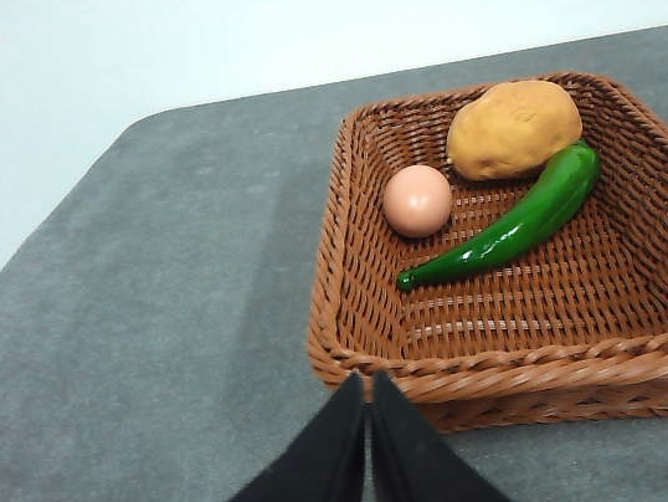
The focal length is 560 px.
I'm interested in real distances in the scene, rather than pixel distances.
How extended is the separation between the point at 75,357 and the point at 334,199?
182 millimetres

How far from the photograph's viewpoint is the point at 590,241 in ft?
1.070

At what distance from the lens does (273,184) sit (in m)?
0.494

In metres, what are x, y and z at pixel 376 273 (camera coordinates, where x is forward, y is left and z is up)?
(0.302, -0.023, -0.012)

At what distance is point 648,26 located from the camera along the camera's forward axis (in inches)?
26.03

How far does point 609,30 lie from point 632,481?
0.607m

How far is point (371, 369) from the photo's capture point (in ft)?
0.667

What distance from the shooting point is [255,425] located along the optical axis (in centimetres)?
27.5

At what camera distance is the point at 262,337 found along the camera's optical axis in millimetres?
328

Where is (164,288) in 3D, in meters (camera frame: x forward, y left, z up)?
(0.390, 0.114, -0.026)

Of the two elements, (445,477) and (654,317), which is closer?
(445,477)

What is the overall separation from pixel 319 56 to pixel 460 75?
0.169 metres

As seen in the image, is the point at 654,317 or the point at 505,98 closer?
the point at 654,317

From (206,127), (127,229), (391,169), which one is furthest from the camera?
(206,127)

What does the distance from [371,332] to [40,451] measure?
0.176m

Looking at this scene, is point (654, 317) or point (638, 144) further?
point (638, 144)

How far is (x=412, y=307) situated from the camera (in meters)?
0.307

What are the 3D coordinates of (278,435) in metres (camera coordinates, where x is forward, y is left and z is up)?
(0.267, 0.026, -0.087)

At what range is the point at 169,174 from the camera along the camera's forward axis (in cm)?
56.1

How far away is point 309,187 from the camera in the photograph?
0.477 metres

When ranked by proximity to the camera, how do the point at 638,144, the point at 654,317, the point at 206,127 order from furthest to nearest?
1. the point at 206,127
2. the point at 638,144
3. the point at 654,317

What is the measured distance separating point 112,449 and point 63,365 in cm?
8.5

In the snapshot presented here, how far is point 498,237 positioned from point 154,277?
23.8 cm
